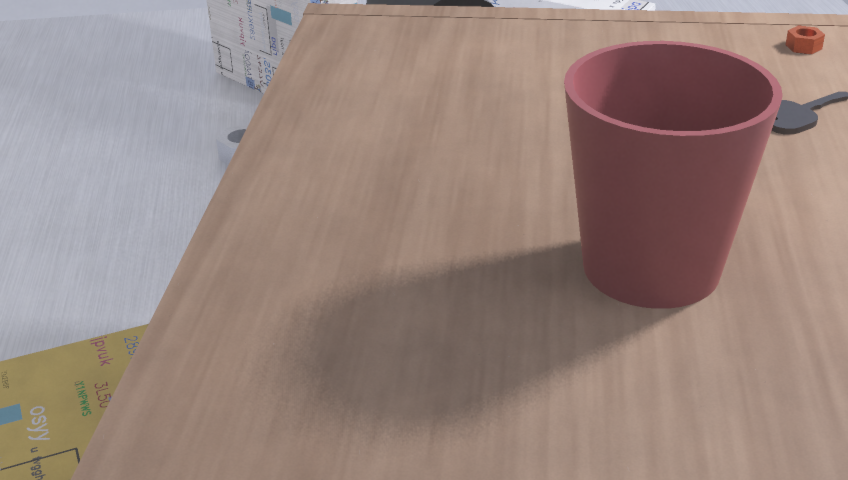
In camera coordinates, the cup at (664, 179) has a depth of 36 cm.
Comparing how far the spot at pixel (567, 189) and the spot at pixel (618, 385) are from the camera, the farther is the spot at pixel (567, 189).
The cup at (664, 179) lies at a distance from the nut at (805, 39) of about 25 cm.
